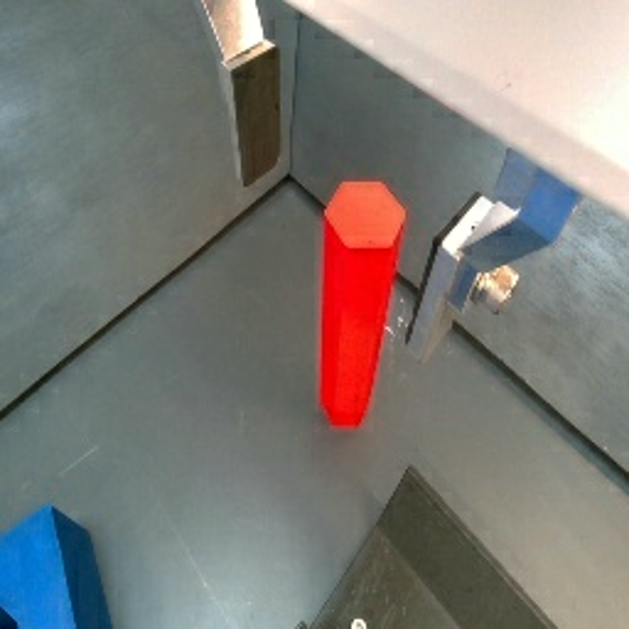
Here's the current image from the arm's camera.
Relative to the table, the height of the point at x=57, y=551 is 5.0 centimetres.
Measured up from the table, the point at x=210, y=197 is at 2.6 centimetres.
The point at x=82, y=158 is 8.4 centimetres above the table.
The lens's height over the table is 28.3 centimetres.
